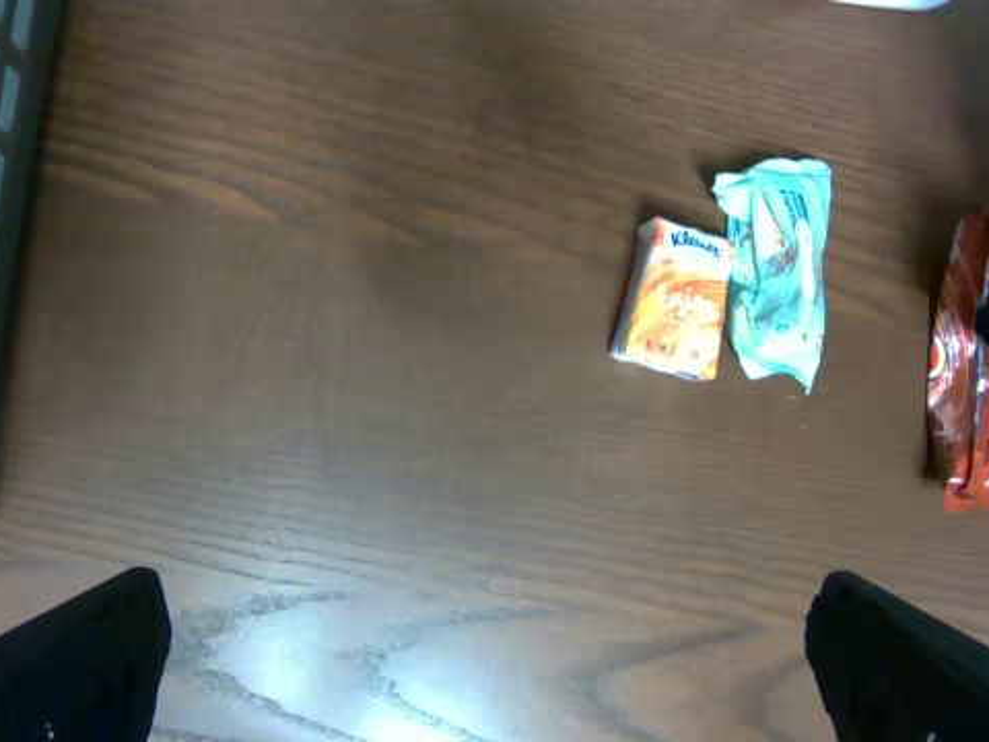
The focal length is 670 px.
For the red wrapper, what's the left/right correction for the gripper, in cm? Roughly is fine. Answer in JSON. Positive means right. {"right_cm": 27}
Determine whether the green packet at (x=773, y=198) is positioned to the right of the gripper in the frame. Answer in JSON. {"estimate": true}
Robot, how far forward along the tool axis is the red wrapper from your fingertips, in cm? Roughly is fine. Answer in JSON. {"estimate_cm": 25}
